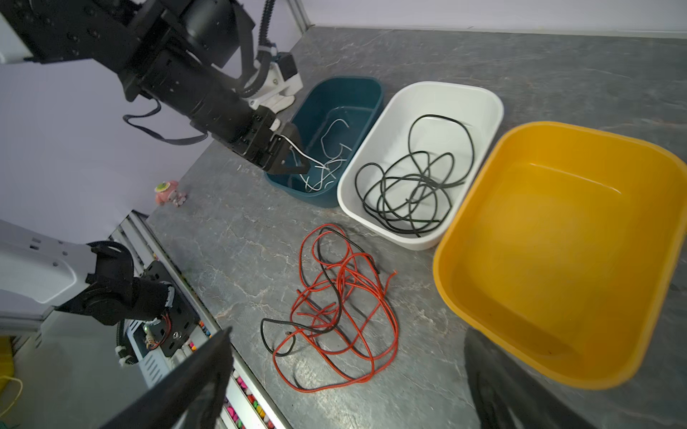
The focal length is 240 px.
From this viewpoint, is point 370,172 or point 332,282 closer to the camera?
point 332,282

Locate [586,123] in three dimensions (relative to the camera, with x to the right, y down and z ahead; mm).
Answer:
(336, -108, 337)

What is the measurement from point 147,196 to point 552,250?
862 millimetres

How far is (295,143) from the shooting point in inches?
12.72

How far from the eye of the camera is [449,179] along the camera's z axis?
0.367 meters

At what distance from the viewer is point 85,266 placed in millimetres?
320

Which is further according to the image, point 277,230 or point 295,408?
point 277,230

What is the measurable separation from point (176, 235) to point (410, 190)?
1.682 ft

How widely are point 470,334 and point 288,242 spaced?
0.365m

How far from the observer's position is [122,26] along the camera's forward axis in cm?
19.8

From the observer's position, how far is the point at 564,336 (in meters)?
0.249

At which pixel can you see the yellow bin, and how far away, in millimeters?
(557, 241), 285 millimeters

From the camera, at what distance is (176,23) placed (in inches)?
8.61

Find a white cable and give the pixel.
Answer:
[310, 158]

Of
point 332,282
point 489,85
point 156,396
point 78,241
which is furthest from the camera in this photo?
point 78,241

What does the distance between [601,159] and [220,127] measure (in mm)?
446

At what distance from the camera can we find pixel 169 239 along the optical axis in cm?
53.7

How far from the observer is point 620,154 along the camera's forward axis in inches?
10.28

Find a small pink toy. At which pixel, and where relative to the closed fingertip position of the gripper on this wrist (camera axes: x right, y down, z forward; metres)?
(167,193), offset (-0.404, -0.077, 0.447)

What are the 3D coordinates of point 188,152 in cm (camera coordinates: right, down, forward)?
(-44.4, -14.2, 67.2)
